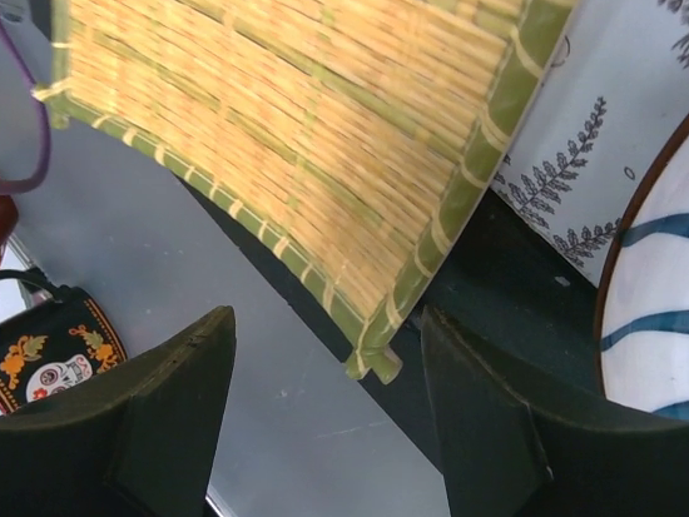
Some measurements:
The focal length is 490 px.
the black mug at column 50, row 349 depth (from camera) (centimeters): 44.1
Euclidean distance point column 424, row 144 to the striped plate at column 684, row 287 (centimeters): 7.1
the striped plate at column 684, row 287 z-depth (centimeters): 10.8
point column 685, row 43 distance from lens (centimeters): 9.7
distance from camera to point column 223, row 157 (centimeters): 20.4
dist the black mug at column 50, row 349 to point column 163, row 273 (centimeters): 20.2
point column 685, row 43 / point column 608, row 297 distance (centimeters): 5.4
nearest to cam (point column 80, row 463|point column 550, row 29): point column 80, row 463
